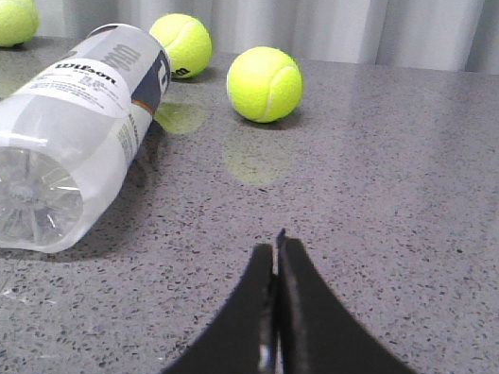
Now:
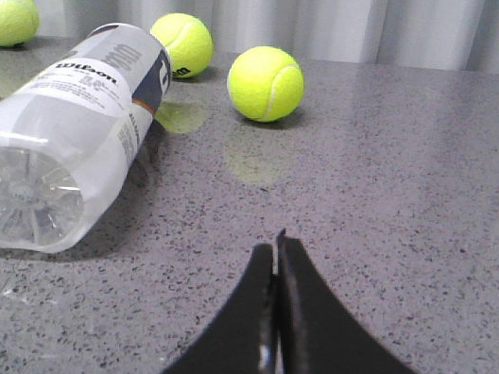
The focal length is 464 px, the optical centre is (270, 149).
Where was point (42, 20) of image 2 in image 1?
[41, 20]
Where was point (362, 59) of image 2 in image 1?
[361, 60]
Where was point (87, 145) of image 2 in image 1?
[86, 146]
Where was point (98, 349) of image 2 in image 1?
[97, 349]
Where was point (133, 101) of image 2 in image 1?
[132, 101]
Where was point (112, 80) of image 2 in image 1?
[112, 81]
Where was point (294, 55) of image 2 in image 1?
[293, 55]
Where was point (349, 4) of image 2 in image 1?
[348, 4]
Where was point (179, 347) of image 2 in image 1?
[177, 346]
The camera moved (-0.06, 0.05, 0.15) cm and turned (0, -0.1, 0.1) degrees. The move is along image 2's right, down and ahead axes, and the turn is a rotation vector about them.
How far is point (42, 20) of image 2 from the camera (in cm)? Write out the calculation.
In image 1: (41, 20)
Lens distortion: small
Corrected for the turn = (41, 20) rotated by (0, 0.1, -0.1) degrees = (42, 21)
Disparity in y = 21 − 20 = 1 px, too small to triangulate
Estimated depth ≈ 59.9 cm
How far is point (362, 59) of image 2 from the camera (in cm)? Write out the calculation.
In image 1: (361, 60)
Lens distortion: small
Corrected for the turn = (361, 60) rotated by (0, 0.1, -0.1) degrees = (362, 60)
Disparity in y = 60 − 59 = 1 px, too small to triangulate
Estimated depth ≈ 65.9 cm
